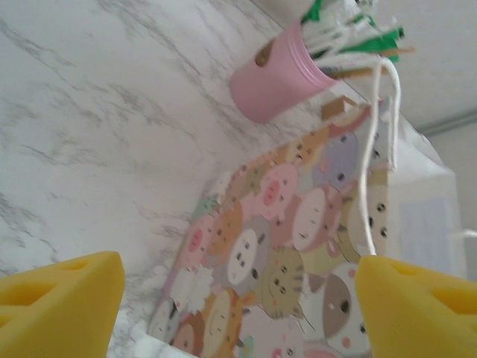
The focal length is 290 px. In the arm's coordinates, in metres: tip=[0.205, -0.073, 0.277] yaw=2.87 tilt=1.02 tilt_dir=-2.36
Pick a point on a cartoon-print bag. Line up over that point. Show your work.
Cartoon-print bag: at (258, 286)
Going straight down, the gripper lands at: (78, 270)
Error right in the image ≈ 0.099 m
Error up in the image ≈ -0.010 m
Image right, in the arm's axes = (cos(yaw), sin(yaw)) = (cos(2.87), sin(2.87)) = (-0.963, 0.268)
Image up, in the arm's axes = (-sin(yaw), cos(yaw)) = (-0.268, -0.963)
Move = error right × image right + error up × image up = 0.099 × (-0.963, 0.268) + (-0.010) × (-0.268, -0.963) = (-0.093, 0.036) m
Target = tip + move = (0.205, -0.073) + (-0.093, 0.036) = (0.112, -0.037) m
Length of the move = √((-0.093)² + 0.036²) = 0.100 m
Already lined up (within 0.02 m)? 0.100 ≥ 0.02, so no
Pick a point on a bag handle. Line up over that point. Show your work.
Bag handle: at (363, 171)
Going straight down, the gripper lands at: (78, 270)
Error right in the image ≈ 0.116 m
Error up in the image ≈ 0.065 m
Image right, in the arm's axes = (cos(yaw), sin(yaw)) = (cos(2.87), sin(2.87)) = (-0.963, 0.268)
Image up, in the arm's axes = (-sin(yaw), cos(yaw)) = (-0.268, -0.963)
Move = error right × image right + error up × image up = 0.116 × (-0.963, 0.268) + 0.065 × (-0.268, -0.963) = (-0.129, -0.032) m
Target = tip + move = (0.205, -0.073) + (-0.129, -0.032) = (0.076, -0.105) m
Length of the move = √((-0.129)² + (-0.032)²) = 0.133 m
Already lined up (within 0.02 m)? 0.133 ≥ 0.02, so no
